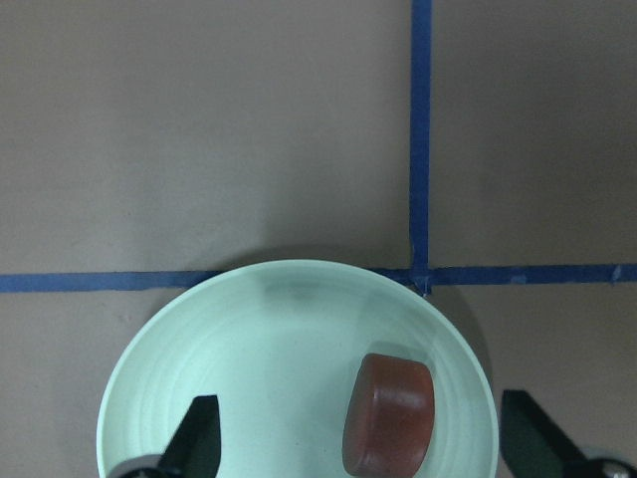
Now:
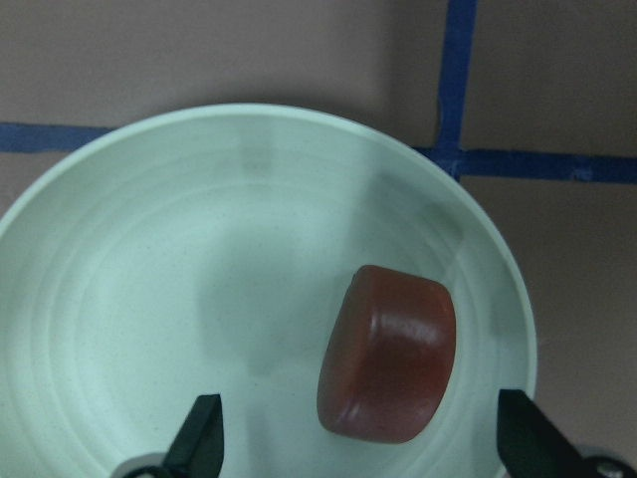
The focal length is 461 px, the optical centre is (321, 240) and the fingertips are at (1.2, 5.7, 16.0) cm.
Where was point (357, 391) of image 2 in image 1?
[367, 445]
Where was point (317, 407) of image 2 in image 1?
[341, 459]
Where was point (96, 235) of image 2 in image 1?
[185, 343]
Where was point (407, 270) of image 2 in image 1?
[399, 355]
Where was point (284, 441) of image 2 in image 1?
out of view
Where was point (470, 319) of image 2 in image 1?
[449, 387]
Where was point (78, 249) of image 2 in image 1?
[172, 353]
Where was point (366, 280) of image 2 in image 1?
[369, 365]
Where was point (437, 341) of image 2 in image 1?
[420, 406]
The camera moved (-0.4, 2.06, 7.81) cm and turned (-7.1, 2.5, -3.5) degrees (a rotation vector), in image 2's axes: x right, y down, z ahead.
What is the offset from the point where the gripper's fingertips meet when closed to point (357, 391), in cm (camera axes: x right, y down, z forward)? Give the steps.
In image 1: (367, 445)
Lens distortion: small, but the point shifts too little to triangulate reliably
Estimated depth ≈ 14.5 cm
Right of the camera = (x - centre x) · depth / focal length = (357 - 321) · 14.5 / 461 = 1.1 cm
Down from the camera = (y - centre y) · depth / focal length = (391 - 240) · 14.5 / 461 = 4.7 cm
Offset = (right, down, depth) - fingertips = (1.1, 4.7, 14.5) - (1.2, 5.7, 16.0) = (-0.1, -1.0, -1.5) cm
If I closed now, would that point be between the fingertips? maybe
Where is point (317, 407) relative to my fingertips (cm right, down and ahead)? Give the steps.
In image 1: (341, 459)
Lens distortion: small
Without the rotation = (341, 459) rotated by (7.1, -2.5, 3.5) degrees = (309, 393)
Shift in y = 393 - 407 = -14 px
Pixels from centre = 393 - 240 = 153 px
Depth = (focal length · move down - pixels from centre · move ahead) / shift = (461 · 2.06 - 153 · 7.81) / (-14) = (949.66 - 1194.93) / (-14) = -245.27 / (-14) = 17.5 cm
Right of the camera = (x - centre x) · depth / focal length = (317 - 321) · 17.5 / 461 = -0.2 cm
Down from the camera = (y - centre y) · depth / focal length = (407 - 240) · 17.5 / 461 = 6.3 cm
Offset = (right, down, depth) - fingertips = (-0.2, 6.3, 17.5) - (1.2, 5.7, 16.0) = (-1.4, 0.6, 1.5) cm
If I closed now, would that point be between the fingertips? maybe
